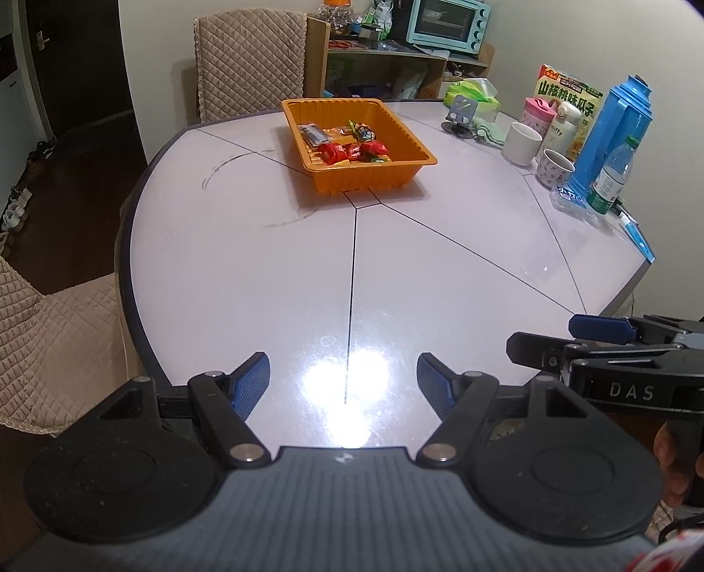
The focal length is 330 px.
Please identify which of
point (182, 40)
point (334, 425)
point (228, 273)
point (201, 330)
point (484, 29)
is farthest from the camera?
point (484, 29)

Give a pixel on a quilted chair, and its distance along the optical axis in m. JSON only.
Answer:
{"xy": [248, 60], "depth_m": 1.010}

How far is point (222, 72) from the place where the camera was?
100.0cm

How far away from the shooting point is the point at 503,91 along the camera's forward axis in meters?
1.288

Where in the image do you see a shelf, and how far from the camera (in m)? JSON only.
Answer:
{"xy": [391, 50], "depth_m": 1.080}

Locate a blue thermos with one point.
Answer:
(611, 131)

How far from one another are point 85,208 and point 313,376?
193.2 cm

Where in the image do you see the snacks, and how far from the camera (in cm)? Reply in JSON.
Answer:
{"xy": [352, 147], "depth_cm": 57.4}

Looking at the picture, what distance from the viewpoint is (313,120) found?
62.0 cm

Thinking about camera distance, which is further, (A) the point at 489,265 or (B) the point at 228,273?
(A) the point at 489,265

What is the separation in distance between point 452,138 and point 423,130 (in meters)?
0.071

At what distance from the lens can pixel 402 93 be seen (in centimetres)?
140.8

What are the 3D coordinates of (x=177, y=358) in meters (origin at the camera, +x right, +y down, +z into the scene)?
(-0.182, 0.088, 0.319)

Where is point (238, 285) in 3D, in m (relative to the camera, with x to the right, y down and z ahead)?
(-0.129, 0.009, 0.386)

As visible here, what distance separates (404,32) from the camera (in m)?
1.126

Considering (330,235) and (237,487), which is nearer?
(237,487)

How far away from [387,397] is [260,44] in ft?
4.138

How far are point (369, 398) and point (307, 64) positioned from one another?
126.1 centimetres

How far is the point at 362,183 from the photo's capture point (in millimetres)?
508

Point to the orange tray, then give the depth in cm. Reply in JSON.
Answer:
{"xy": [398, 128], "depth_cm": 56.6}

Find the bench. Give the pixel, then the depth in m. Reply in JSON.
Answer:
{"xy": [307, 273], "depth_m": 0.409}

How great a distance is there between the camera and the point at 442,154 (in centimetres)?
64.5

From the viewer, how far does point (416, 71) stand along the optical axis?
4.324ft
